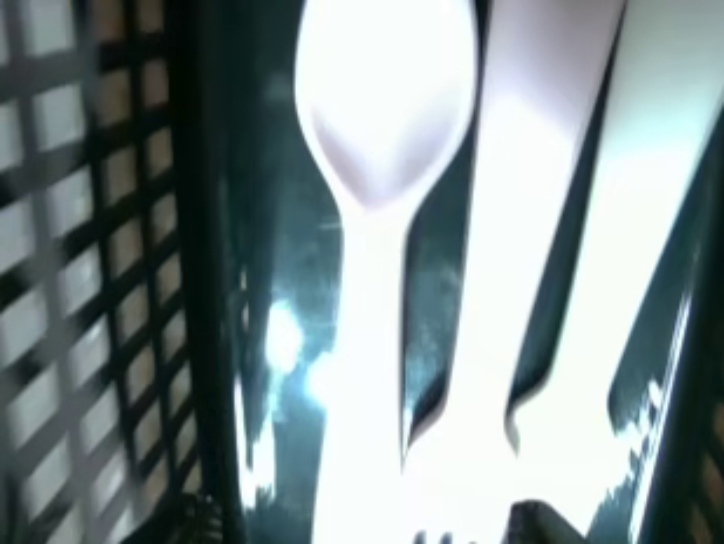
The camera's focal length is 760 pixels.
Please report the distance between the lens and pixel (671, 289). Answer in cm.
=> 15.1 cm
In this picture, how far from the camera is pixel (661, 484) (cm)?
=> 16.7 cm
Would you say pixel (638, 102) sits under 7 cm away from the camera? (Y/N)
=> N
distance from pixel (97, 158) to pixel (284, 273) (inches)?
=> 2.3 in
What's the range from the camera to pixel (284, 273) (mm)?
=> 162 mm
